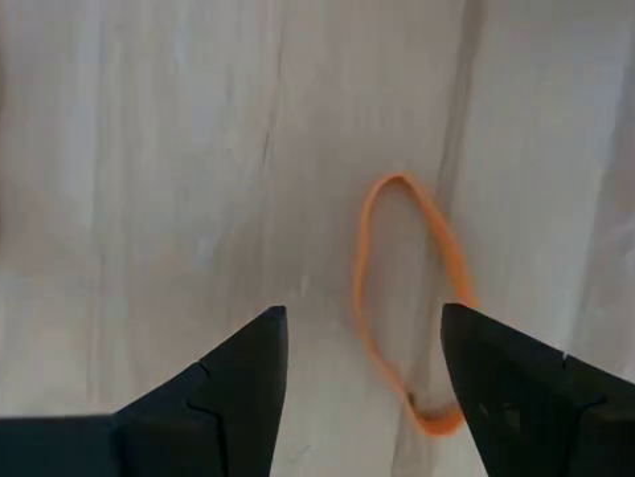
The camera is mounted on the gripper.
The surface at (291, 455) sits 123 millimeters from the camera.
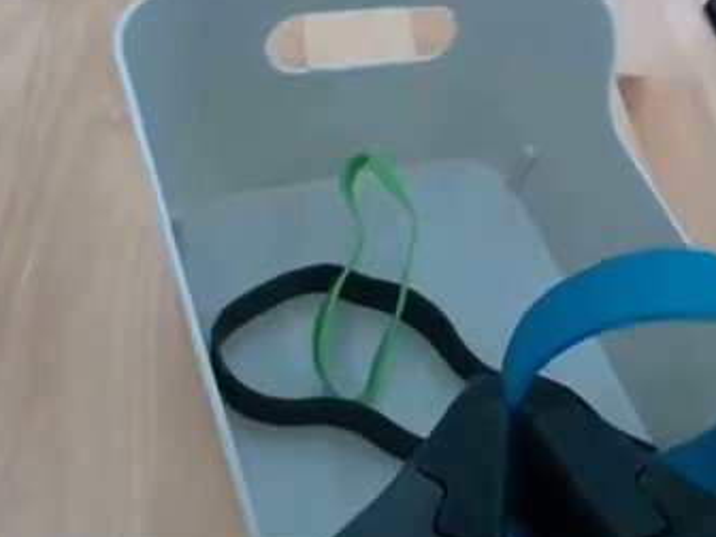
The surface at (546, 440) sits 79 millimeters from the camera.
